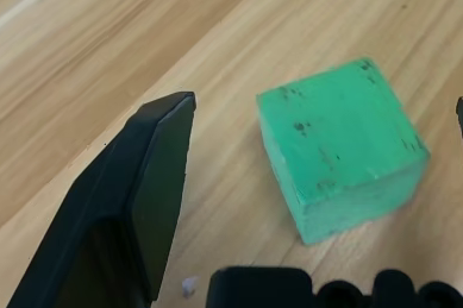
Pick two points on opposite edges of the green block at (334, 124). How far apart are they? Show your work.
Physical size: about 5.2 cm
Endpoints: (314, 74), (373, 217)
Size in pixels = sqrt((373 - 314)^2 + (217 - 74)^2) = 155 px
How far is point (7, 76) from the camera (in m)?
0.20
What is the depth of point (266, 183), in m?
0.17
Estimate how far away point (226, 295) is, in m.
0.06
